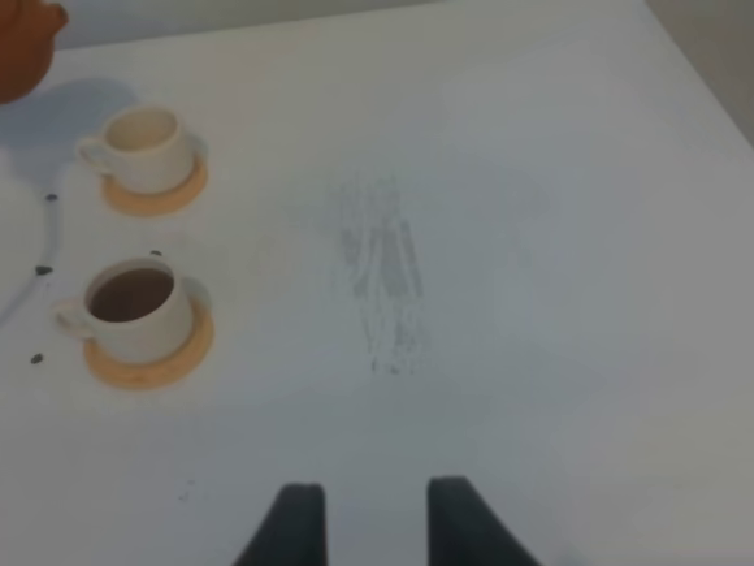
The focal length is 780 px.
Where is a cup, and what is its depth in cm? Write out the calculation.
Position in the image: (142, 148)
Opposite edges: (113, 116), (166, 190)
Span in the image = sqrt((166 - 113)**2 + (190 - 116)**2) = 91 px
True span ~ 5.7 cm
Depth = focal length * true span / span in the image = 780 * 5.7 / 91 = 48.9 cm
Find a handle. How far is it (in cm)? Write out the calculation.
Position in the image: (68, 315)
Opposite edges: (61, 300), (78, 337)
Span in the image = sqrt((78 - 61)**2 + (337 - 300)**2) = 41 px
True span ~ 2.2 cm
Depth = focal length * true span / span in the image = 780 * 2.2 / 41 = 41.9 cm
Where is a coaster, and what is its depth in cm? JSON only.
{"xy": [165, 371], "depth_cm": 42.2}
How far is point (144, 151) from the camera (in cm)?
48.8
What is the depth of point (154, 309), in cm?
42.6
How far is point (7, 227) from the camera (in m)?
0.518
